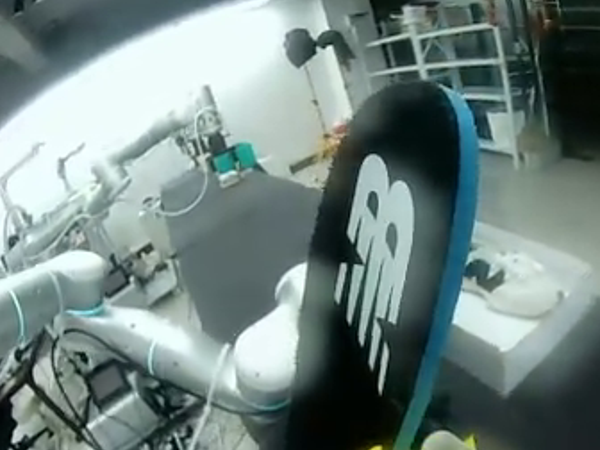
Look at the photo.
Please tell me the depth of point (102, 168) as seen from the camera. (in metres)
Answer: 1.29 m.
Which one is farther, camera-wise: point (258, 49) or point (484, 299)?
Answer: Point (258, 49).
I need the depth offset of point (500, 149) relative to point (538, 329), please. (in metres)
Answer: 2.87 m.
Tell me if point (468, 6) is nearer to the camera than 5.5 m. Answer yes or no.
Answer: Yes.
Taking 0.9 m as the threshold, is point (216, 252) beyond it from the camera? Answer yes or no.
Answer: Yes.
